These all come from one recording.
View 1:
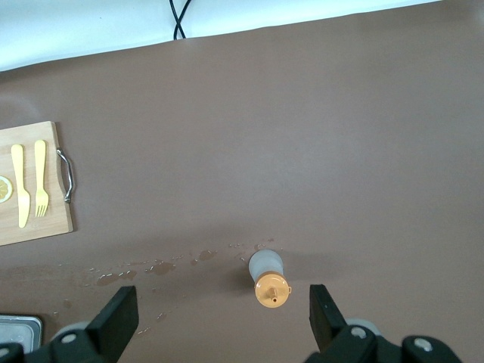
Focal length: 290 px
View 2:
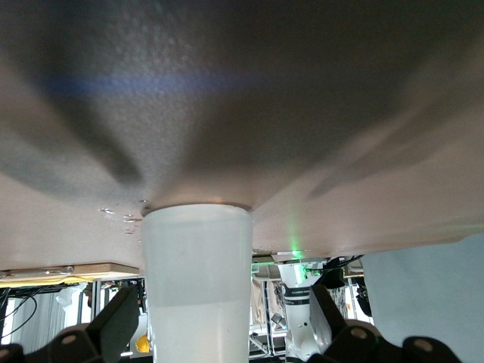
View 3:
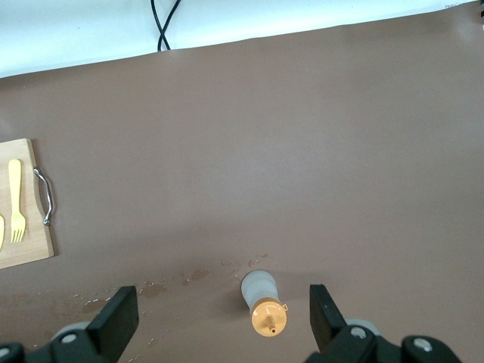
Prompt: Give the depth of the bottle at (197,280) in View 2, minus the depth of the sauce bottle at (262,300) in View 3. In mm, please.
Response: -292

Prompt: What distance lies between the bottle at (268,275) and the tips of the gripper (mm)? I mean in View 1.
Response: 320

